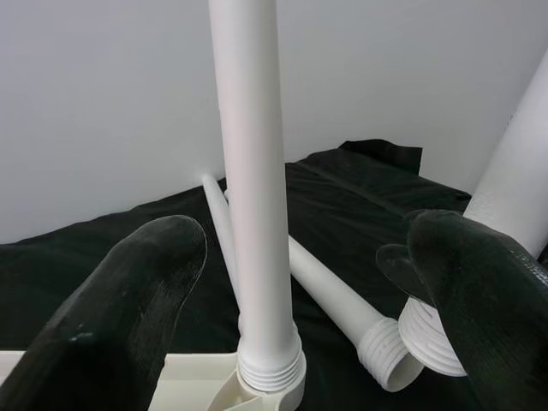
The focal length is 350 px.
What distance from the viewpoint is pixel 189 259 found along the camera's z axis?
0.086 metres

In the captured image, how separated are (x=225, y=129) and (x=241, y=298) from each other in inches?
4.50

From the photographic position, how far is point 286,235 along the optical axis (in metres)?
0.221

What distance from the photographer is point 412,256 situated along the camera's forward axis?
96mm

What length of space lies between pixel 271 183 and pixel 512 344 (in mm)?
153

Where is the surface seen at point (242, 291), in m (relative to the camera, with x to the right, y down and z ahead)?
(-0.023, 0.058, 0.232)

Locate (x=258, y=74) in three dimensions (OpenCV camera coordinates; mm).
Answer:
(-9, -67, 176)

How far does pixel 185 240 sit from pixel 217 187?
0.477 metres

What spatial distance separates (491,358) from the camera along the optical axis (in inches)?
2.59

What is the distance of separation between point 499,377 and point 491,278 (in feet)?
0.058

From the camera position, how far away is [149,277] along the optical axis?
6.9 centimetres

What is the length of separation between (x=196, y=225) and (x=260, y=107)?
0.346ft

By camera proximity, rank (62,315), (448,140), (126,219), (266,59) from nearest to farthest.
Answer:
(62,315), (266,59), (126,219), (448,140)

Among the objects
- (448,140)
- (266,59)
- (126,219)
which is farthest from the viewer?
(448,140)

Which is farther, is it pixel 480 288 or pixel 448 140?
pixel 448 140

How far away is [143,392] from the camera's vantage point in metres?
0.065

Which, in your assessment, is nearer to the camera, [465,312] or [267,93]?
[465,312]

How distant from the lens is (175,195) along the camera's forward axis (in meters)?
0.618

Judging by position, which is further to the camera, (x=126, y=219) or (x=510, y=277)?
(x=126, y=219)

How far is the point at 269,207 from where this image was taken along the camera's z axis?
0.677 ft

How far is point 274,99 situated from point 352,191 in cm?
40.1

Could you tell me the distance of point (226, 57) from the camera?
168 mm

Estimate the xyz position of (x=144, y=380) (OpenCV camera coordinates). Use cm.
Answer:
(-2.5, 3.3, 6.4)
